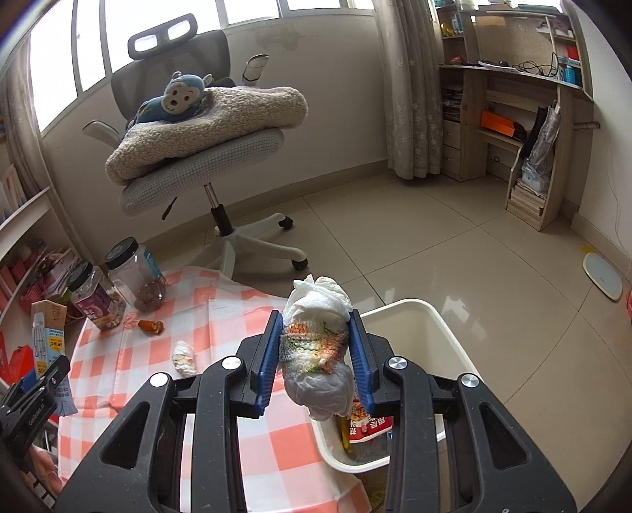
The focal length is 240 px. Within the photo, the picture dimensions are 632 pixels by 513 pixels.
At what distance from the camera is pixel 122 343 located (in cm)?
39.2

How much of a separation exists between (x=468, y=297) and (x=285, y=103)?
0.77 m

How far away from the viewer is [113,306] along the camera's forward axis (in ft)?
1.45

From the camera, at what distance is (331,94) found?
3.679 ft

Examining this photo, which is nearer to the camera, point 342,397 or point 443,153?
point 342,397

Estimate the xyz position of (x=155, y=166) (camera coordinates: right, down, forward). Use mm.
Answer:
(-401, -230, 479)

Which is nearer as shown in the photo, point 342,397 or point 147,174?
point 342,397

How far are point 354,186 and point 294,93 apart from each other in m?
0.88

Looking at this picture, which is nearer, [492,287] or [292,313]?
[292,313]

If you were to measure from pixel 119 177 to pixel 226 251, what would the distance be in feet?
1.54

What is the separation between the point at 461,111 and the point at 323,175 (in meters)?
0.91

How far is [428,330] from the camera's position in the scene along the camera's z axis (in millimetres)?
362

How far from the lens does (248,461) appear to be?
0.22 metres

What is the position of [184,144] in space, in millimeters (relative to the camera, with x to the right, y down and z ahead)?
(-305, -263, 459)

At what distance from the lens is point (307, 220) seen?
1.17 metres

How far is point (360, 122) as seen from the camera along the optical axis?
125.6 centimetres

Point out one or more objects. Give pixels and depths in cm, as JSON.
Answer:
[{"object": "tiled floor", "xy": [434, 237], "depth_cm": 90.6}]

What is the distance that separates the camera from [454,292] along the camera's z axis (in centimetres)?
68.3
